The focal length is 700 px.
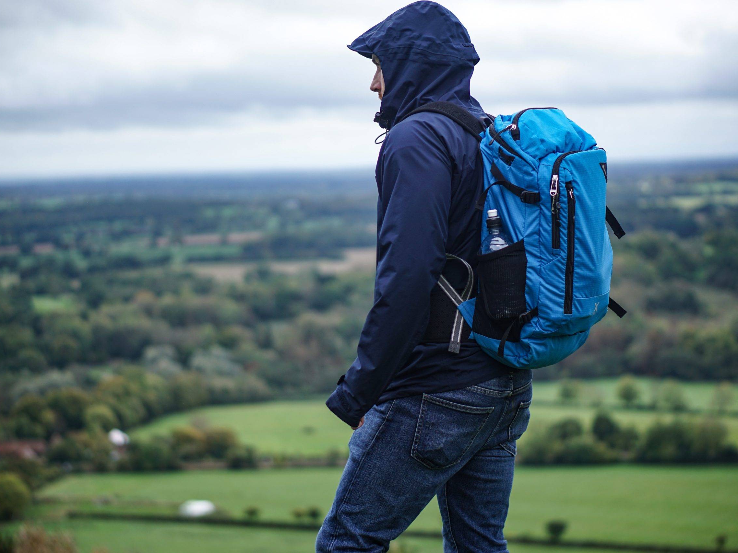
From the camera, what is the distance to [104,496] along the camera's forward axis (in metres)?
45.9

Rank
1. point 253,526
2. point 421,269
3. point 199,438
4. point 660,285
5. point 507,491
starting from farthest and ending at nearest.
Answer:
point 660,285, point 199,438, point 253,526, point 507,491, point 421,269

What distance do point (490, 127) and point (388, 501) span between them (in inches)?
54.3

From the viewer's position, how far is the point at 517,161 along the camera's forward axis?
7.81 feet

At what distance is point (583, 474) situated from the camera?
149ft

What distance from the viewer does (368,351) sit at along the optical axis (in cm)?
234

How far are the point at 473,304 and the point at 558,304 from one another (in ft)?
0.99

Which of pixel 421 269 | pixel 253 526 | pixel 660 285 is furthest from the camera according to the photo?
pixel 660 285

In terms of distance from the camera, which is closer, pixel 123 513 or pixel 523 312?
pixel 523 312

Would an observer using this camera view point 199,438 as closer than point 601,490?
No

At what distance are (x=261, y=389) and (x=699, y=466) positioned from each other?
3738 cm

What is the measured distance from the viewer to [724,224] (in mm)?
68399

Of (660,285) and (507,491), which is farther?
(660,285)

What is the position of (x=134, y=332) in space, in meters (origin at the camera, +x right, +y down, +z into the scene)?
(-25.78, 6.21, 77.55)

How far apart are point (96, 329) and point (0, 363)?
31.8 feet

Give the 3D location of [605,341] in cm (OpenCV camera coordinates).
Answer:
(2140, 591, 6262)

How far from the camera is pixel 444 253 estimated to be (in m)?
2.34

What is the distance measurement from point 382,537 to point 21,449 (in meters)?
60.2

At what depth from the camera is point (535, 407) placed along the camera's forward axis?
5406 cm

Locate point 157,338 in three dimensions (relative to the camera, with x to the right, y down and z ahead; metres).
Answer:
(-23.45, 6.91, 78.06)

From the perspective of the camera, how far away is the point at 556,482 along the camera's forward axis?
43617 millimetres

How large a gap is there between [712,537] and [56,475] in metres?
44.2

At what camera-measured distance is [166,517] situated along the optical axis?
41.4 meters
